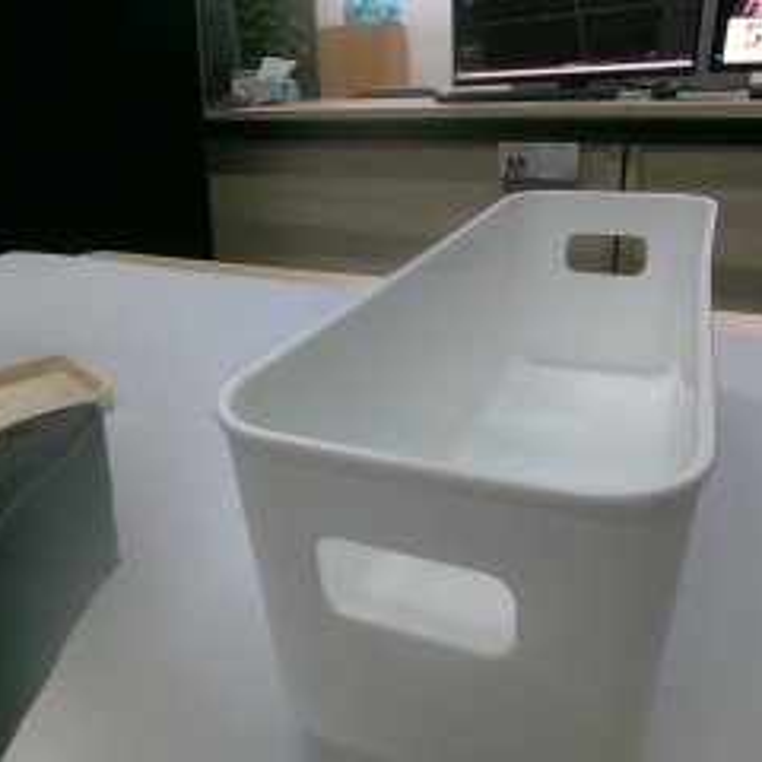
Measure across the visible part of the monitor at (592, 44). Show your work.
True size ~ 58.5 cm
Edges: (455, 44), (696, 44)
Apparent size = 696 - 455 = 241 px
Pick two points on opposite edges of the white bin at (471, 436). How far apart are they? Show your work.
True size ~ 8.7 cm
Edges: (239, 476), (700, 476)
Apparent size = 700 - 239 = 461 px
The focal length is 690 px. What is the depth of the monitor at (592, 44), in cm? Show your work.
Distance = focal length * true size / apparent size = 690 * 58.5 / 241 = 167.5 cm
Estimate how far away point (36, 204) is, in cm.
160.4
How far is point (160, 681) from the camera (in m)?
0.200
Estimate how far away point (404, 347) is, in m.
0.240
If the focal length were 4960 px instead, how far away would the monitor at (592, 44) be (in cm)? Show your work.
Distance = focal length * true size / apparent size = 4960 * 58.5 / 241 = 1204.0 cm
